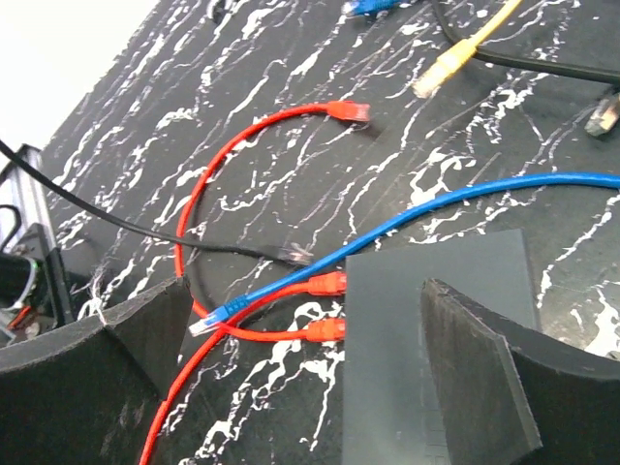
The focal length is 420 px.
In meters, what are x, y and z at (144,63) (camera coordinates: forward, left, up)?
(0.579, 0.224, 0.230)

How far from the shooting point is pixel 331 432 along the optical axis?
0.806 ft

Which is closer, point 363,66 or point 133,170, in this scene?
point 363,66

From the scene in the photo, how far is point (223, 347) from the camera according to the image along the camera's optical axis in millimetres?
317

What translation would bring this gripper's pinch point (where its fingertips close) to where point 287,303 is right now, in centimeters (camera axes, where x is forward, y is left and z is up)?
(14.9, 1.3, -3.1)

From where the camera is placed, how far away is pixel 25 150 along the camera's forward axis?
67.5 centimetres

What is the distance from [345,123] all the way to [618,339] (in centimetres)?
22.9

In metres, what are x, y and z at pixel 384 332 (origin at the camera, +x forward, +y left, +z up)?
(0.224, -0.040, -0.054)

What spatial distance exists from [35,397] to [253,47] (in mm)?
436

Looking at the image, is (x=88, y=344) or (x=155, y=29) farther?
(x=155, y=29)

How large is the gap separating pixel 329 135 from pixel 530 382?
0.941 feet

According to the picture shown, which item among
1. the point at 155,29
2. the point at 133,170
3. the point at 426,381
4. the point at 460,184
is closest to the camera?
the point at 426,381

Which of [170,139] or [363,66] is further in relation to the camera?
[170,139]

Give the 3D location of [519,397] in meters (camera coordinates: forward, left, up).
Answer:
(0.074, -0.038, -0.030)

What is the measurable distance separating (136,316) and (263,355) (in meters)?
0.198

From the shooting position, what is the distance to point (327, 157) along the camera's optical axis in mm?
329

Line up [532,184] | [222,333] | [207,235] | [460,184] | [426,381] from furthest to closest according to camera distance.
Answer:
[207,235], [222,333], [460,184], [532,184], [426,381]

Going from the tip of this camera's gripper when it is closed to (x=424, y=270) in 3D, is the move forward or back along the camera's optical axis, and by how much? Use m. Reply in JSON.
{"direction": "forward", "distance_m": 0.076}

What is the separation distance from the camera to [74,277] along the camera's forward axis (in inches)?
18.68

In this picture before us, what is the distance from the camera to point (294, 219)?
0.324 m

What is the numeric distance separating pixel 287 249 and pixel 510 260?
0.162 m

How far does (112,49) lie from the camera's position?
0.667 m

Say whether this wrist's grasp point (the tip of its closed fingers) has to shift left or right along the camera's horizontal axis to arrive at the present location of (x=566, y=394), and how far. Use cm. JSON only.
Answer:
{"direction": "right", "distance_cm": 4.0}

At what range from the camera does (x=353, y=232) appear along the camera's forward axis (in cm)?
29.0

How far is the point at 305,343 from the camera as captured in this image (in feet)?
0.913

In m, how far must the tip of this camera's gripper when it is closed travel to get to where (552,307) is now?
0.139

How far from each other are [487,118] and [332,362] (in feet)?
0.604
